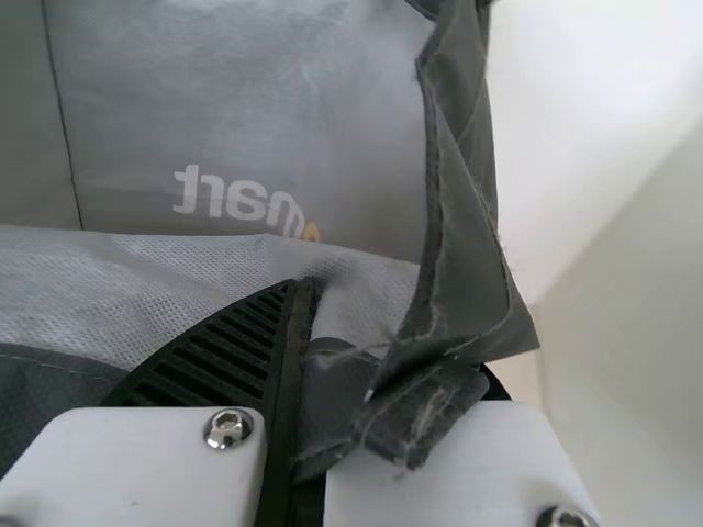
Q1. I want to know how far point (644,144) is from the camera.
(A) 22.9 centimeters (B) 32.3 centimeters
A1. B

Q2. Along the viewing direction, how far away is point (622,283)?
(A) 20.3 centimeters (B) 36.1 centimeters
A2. B

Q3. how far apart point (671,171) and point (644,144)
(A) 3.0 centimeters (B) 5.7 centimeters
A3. A

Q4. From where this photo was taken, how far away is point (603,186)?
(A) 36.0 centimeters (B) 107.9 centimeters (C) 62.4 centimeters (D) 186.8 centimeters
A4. A

